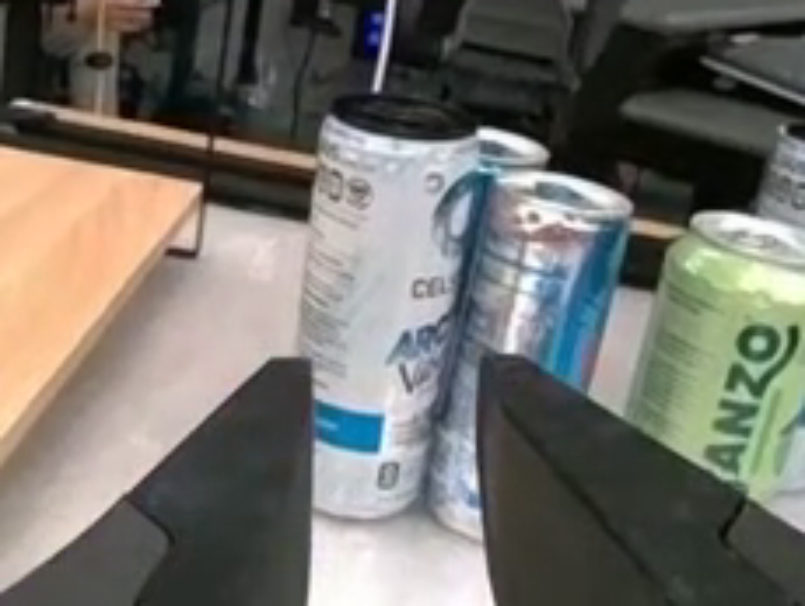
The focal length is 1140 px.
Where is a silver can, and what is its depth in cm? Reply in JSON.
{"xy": [400, 180], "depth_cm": 38.2}
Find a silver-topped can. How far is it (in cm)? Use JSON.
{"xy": [558, 222], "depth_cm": 39.4}
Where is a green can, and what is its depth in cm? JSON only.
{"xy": [750, 285], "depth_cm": 42.5}
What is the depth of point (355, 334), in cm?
40.2
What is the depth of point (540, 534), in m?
0.08
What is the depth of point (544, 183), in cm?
42.6
